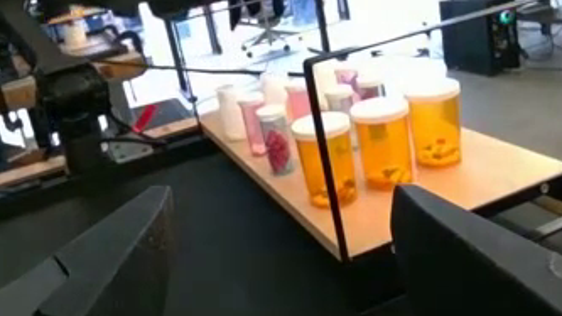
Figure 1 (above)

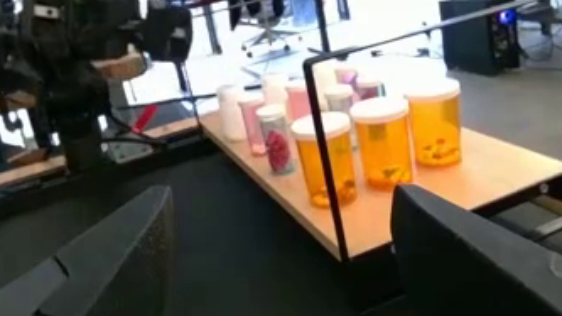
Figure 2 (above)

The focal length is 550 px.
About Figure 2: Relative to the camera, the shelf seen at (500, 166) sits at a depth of 45cm.
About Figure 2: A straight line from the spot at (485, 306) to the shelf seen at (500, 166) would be 41cm long.
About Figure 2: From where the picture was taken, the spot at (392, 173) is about 45cm away.
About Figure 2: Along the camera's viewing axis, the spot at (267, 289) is 44cm out.
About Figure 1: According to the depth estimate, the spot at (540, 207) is 47cm from the camera.
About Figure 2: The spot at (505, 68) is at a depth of 368cm.
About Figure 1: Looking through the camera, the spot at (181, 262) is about 50cm away.
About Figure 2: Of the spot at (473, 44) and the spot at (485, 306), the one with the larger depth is the spot at (473, 44).
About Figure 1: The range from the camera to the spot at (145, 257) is 8cm.
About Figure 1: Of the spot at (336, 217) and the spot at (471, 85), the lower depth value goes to the spot at (336, 217).
